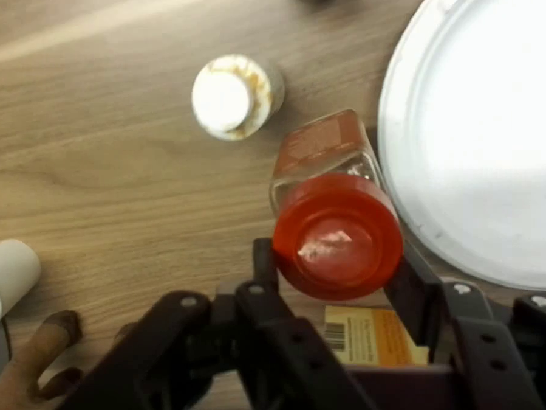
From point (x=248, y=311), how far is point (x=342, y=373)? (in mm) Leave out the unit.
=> 35
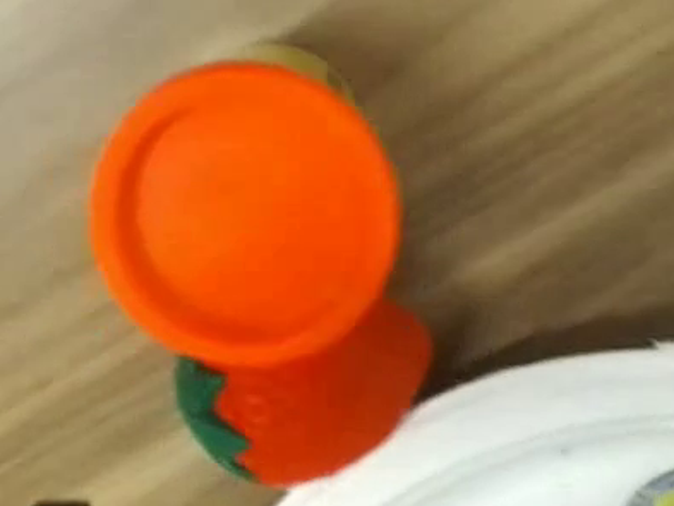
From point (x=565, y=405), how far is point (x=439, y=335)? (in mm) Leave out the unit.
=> 32
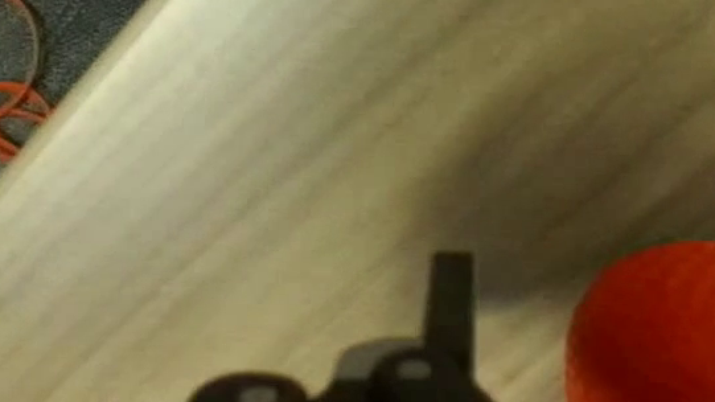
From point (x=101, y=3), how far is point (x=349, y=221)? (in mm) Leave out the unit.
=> 1179
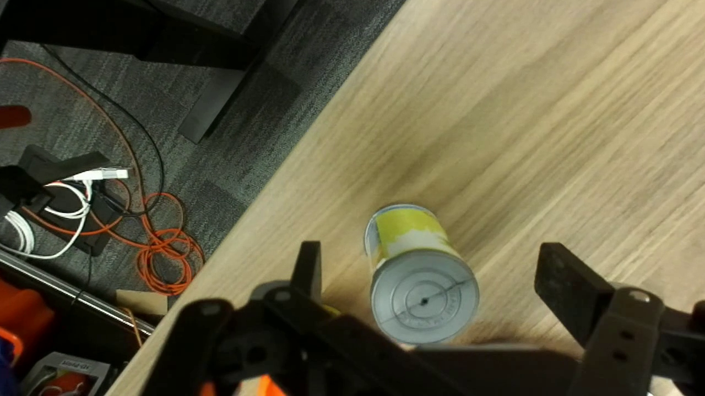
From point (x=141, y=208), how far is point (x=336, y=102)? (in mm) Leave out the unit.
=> 1358
